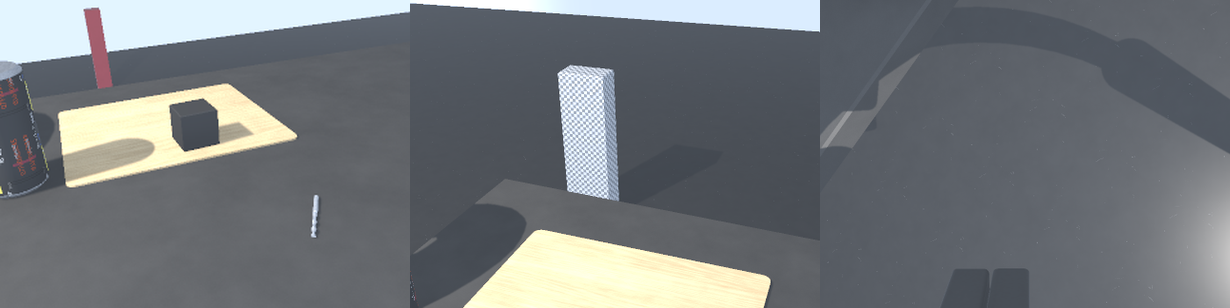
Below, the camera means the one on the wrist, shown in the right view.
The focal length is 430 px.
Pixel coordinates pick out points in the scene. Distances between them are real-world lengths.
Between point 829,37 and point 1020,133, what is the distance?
89.8cm

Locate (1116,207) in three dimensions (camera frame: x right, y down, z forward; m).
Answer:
(0.238, 0.139, 1.102)

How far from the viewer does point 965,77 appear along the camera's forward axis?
1.265 m

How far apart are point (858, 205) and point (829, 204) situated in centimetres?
10.4

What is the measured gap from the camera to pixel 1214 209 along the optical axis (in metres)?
1.037

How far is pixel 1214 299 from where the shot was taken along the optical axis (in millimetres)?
1012

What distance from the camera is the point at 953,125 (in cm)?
125.6

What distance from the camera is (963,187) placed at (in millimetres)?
1225

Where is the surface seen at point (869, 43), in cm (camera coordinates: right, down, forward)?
(-10.7, -7.6, 29.9)

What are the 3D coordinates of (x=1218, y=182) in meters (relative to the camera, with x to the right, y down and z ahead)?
(0.479, 0.071, 1.042)

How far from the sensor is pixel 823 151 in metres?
0.301

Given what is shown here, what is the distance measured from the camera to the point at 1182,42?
3.629ft

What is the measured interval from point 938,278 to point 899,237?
173 mm

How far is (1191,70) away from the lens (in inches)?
42.98

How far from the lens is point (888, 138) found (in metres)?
1.312

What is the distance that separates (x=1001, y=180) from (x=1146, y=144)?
0.405 metres
